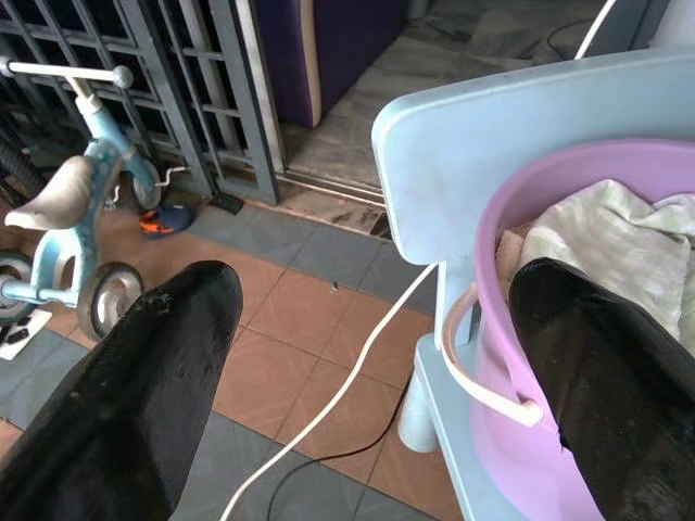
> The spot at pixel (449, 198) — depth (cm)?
Roughly 43.2 cm
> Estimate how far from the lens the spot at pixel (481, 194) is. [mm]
Roughly 438 mm
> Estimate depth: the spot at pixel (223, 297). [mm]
Roughly 93 mm
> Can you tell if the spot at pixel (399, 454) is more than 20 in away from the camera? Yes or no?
Yes
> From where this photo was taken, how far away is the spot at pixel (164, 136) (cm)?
Roughly 119.2 cm
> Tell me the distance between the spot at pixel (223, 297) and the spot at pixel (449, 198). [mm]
Roughly 368 mm
